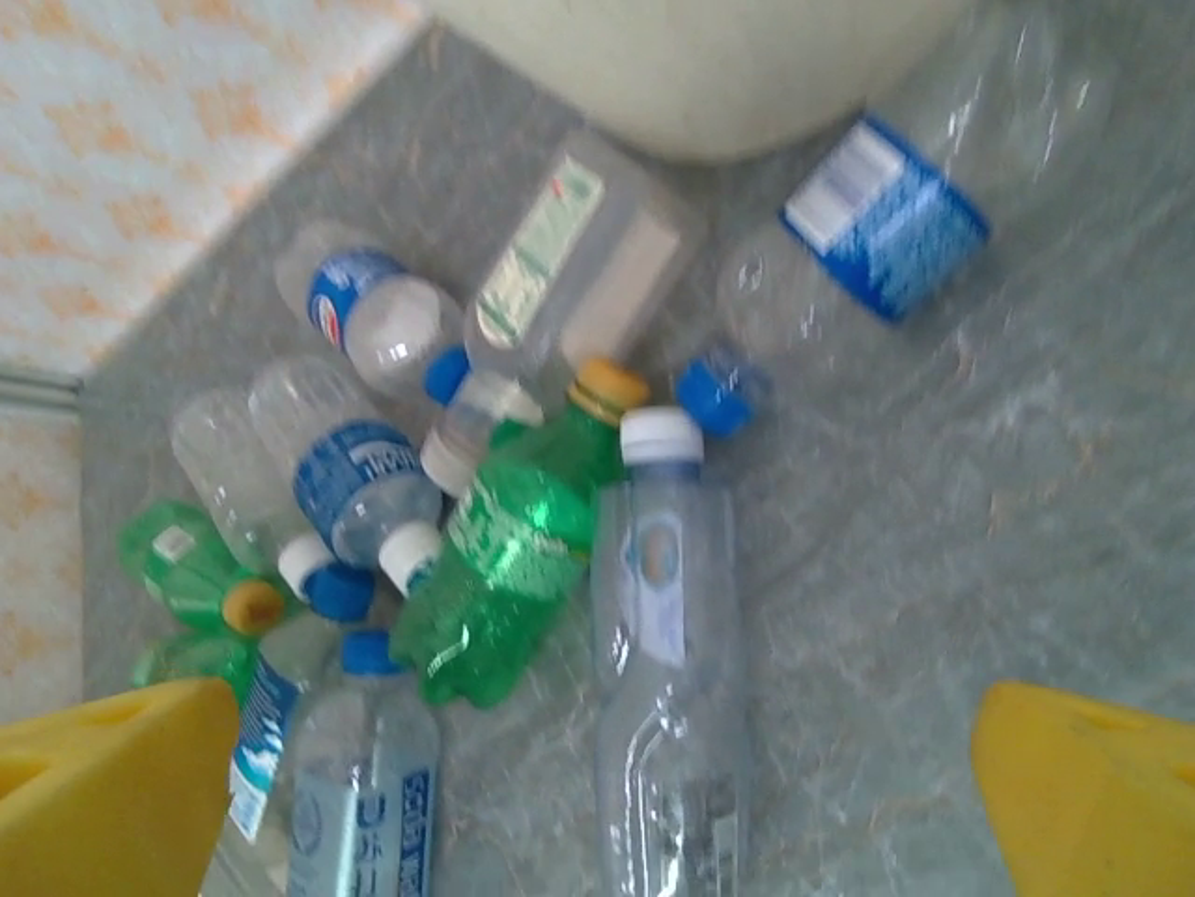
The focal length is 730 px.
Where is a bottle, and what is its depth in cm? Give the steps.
Pixel: (366, 742)
Edge pixels: (295, 762), (435, 768)
Size in pixels = sqrt((435 - 295)^2 + (768 - 762)^2) = 140 px
True size: about 6.7 cm
Distance = focal length * true size / size in pixels = 730 * 6.7 / 140 = 34.9 cm
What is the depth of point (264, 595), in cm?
42.9
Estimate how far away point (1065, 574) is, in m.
0.224
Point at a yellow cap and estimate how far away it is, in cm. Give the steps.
Pixel: (607, 391)
Edge pixels: (597, 418), (621, 369)
Size in pixels = sqrt((621 - 597)^2 + (418 - 369)^2) = 55 px
True size: about 2.1 cm
Distance = focal length * true size / size in pixels = 730 * 2.1 / 55 = 27.9 cm
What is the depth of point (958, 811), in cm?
23.3
